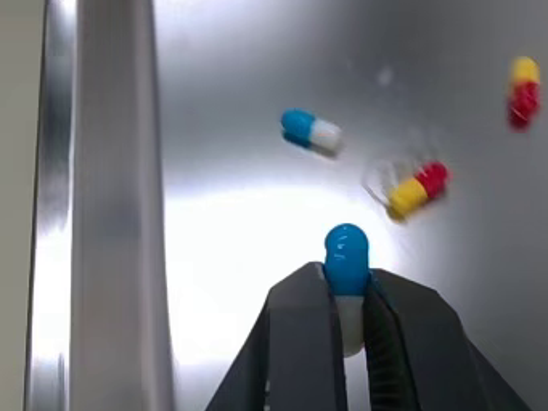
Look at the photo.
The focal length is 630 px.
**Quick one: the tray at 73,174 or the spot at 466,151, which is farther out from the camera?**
The spot at 466,151 is more distant.

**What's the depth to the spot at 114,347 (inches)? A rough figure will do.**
It's about 6in away.

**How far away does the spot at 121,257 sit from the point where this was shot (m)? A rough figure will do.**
It's roughly 0.17m from the lens.

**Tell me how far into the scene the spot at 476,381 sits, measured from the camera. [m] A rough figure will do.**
I'd say 0.07m.

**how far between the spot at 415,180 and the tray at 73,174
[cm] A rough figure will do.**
They're about 9cm apart.

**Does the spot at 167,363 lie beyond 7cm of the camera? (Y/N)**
Y.

